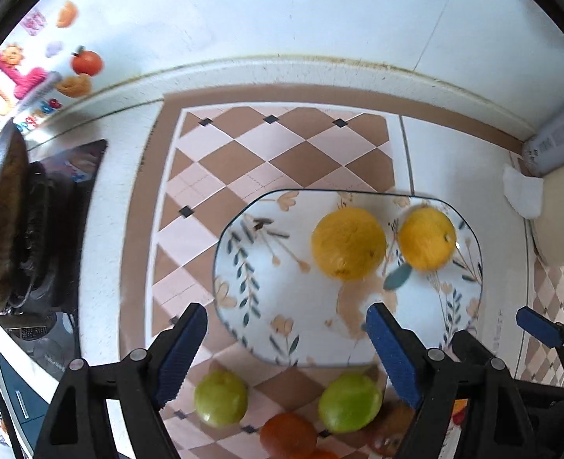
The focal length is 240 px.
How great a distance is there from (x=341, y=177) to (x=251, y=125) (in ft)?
0.400

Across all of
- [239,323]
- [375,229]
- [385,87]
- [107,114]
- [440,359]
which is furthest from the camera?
[107,114]

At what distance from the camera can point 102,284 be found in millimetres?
234

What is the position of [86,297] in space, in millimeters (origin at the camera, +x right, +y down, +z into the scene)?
(-262, 86, 231)

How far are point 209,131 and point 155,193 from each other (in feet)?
0.324

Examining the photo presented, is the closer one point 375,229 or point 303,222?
point 375,229

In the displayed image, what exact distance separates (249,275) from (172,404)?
0.187m

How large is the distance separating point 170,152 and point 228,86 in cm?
11.7

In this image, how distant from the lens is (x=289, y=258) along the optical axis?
22.3 cm

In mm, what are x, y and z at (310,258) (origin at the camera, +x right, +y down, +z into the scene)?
(26, 27, 222)

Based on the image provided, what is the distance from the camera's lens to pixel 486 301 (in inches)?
8.12

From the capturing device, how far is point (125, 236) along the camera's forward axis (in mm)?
245

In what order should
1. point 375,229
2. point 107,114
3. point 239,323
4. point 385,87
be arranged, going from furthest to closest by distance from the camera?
point 107,114 > point 385,87 > point 239,323 > point 375,229

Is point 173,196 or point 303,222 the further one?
point 173,196

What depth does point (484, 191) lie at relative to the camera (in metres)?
0.235

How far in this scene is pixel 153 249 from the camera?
0.785ft

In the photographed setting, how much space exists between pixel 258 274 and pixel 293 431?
0.503 ft

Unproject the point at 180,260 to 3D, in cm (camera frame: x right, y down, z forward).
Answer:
(-10.7, 3.1, 23.6)

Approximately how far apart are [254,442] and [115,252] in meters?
0.277

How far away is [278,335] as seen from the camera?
20.4 cm

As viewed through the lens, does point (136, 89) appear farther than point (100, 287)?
Yes

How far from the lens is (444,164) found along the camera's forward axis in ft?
0.803

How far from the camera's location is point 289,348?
7.69 inches
